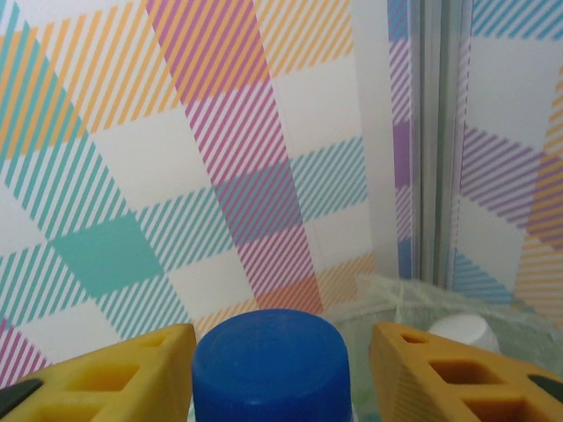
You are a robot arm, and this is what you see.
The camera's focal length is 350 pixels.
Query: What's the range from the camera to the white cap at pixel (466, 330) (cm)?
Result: 22.8 centimetres.
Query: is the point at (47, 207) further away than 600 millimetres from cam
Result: Nope.
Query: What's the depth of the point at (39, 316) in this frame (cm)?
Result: 38.5 centimetres.
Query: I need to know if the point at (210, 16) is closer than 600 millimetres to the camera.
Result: Yep.
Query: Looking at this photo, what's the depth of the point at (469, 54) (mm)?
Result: 328 millimetres.
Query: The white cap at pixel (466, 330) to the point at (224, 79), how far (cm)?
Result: 28.2 centimetres.
